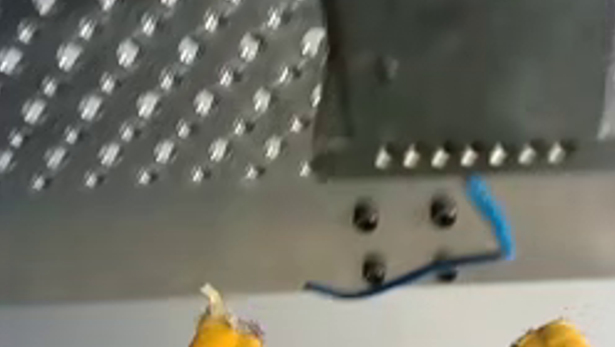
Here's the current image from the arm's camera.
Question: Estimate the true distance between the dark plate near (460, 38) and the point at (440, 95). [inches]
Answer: 0.8 inches

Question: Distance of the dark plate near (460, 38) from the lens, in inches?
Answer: 9.4 inches

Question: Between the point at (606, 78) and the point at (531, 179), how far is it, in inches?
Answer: 1.8 inches

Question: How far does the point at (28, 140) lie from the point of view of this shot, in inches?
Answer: 11.0 inches

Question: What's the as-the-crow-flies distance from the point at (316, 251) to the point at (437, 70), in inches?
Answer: 3.7 inches

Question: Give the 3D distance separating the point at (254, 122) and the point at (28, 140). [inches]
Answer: 3.2 inches

